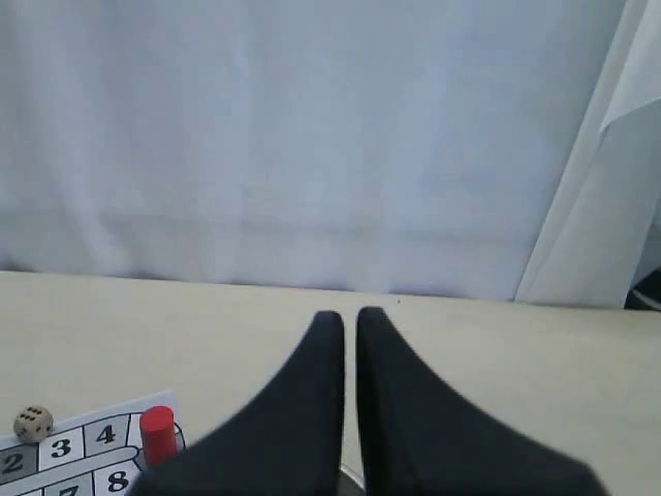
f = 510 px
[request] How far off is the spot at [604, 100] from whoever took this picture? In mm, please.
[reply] 689 mm.
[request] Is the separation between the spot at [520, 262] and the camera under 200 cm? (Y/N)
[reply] Y.
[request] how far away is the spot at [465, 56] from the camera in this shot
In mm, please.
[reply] 673 mm.
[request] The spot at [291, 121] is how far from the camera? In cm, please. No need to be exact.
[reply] 72 cm.
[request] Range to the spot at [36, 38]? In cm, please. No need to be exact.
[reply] 67 cm.
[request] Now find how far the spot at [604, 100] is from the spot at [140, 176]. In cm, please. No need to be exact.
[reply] 66 cm.
